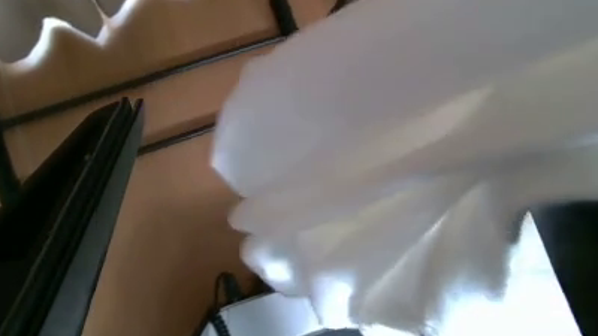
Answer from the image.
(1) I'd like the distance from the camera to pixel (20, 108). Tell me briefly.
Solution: 1.127m or so.
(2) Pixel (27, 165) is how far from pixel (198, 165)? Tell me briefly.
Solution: The distance is about 0.392m.
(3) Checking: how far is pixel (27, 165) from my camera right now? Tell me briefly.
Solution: I'd estimate 1.116m.
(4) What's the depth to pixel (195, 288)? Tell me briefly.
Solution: 1.150m, roughly.
